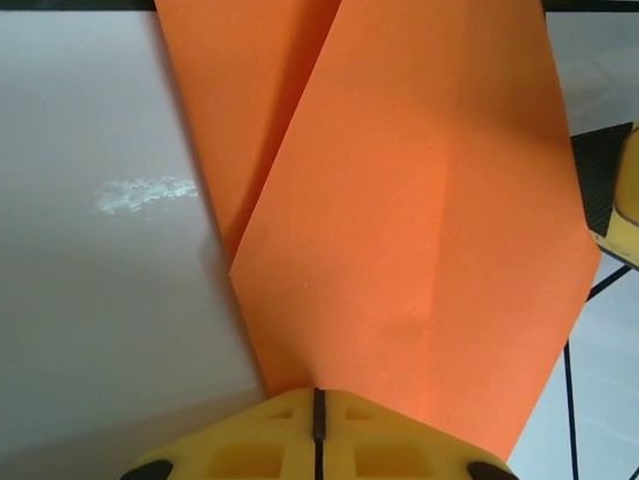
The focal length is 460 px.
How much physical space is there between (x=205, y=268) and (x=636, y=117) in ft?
0.614

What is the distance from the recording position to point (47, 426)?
6.8 cm

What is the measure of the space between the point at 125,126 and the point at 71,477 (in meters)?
0.056

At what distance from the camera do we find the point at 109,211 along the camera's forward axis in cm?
7.1

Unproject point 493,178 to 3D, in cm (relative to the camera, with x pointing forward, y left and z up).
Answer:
(11.3, -4.3, 1.5)

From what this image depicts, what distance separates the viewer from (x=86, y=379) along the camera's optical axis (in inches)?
2.78

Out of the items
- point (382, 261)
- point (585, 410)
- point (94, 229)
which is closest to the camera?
point (94, 229)

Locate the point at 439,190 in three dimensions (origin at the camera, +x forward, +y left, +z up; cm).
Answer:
(10.4, -2.8, 1.1)

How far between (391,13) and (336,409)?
7.9 cm

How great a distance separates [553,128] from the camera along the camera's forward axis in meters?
0.123

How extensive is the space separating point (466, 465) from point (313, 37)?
7.7 centimetres

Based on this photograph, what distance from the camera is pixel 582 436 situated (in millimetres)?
174

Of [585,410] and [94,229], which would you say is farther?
[585,410]

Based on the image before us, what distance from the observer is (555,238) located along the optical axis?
0.398 ft

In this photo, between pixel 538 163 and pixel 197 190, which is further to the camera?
pixel 538 163

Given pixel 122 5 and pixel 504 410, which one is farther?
pixel 504 410

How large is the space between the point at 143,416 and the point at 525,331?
3.92 inches

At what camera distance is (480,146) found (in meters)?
0.110

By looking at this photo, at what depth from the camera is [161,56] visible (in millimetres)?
74

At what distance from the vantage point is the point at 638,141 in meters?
0.073

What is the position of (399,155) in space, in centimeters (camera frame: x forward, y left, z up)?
(9.7, -1.7, 1.8)

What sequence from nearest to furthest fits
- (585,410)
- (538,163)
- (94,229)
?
1. (94,229)
2. (538,163)
3. (585,410)

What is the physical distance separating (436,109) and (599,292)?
0.392ft
